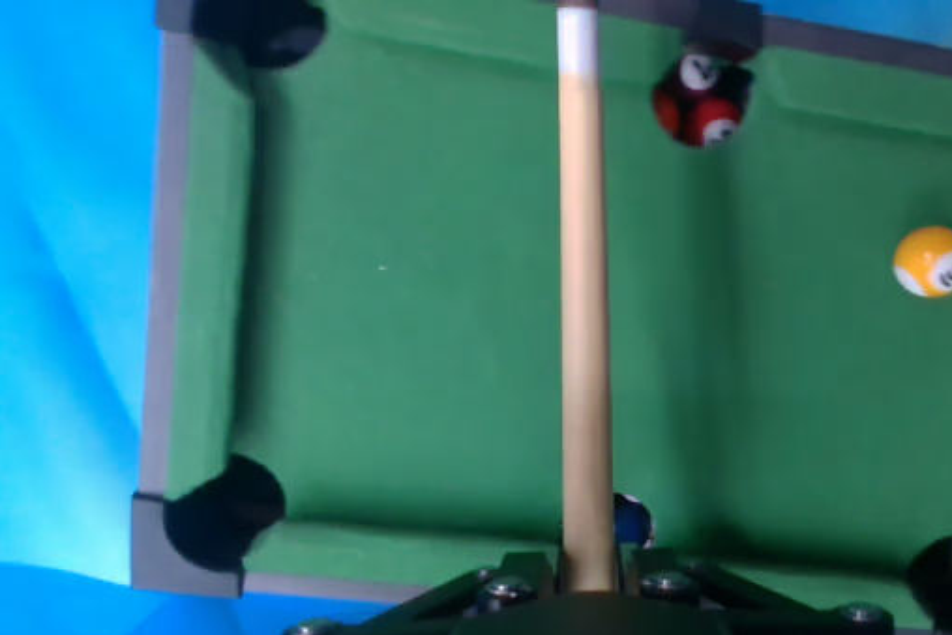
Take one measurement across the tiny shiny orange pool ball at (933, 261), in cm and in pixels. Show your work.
Actual size ≈ 2.4 cm
Endpoints: (933, 227), (933, 296)
Size in pixels = 296 - 227 = 69 px
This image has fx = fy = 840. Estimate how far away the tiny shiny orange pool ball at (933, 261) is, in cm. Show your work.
Depth = focal length * actual size / size in pixels = 840 * 2.4 / 69 = 29.2 cm
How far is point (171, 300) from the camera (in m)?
0.28
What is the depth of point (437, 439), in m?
0.32
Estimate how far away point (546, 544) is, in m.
0.33
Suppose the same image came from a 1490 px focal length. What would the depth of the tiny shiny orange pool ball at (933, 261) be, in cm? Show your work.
Depth = focal length * actual size / size in pixels = 1490 * 2.4 / 69 = 51.8 cm
